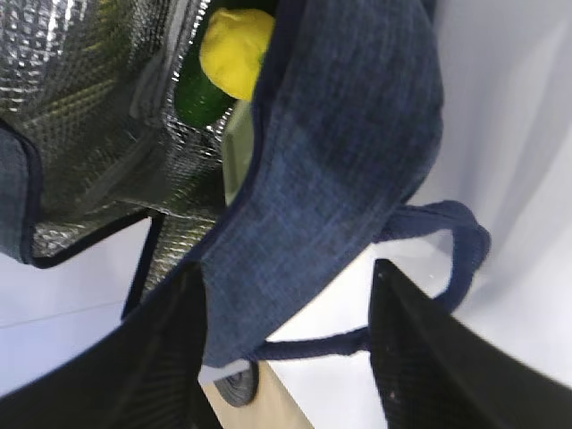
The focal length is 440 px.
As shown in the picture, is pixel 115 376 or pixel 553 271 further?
pixel 553 271

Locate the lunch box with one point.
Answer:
[236,152]

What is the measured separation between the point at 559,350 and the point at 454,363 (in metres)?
0.18

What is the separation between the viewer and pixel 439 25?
0.23 m

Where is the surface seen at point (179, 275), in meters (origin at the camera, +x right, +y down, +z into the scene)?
(-0.027, 0.019, 0.108)

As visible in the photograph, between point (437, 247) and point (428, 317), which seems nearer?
point (428, 317)

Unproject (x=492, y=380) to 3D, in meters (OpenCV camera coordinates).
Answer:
(0.031, 0.028, 0.067)

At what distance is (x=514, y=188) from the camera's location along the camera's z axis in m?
0.22

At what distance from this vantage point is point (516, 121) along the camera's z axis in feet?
0.69

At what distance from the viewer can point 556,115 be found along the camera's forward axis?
199mm

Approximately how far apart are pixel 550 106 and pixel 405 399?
16.6 centimetres

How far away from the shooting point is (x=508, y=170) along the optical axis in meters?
0.22

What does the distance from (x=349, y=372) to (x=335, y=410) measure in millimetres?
37

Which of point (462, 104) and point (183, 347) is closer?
point (183, 347)

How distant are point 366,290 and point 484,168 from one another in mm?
112

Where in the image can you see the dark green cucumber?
(198, 93)

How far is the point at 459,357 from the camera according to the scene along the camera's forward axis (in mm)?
74

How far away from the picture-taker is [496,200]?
226 millimetres

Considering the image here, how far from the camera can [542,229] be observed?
0.694ft
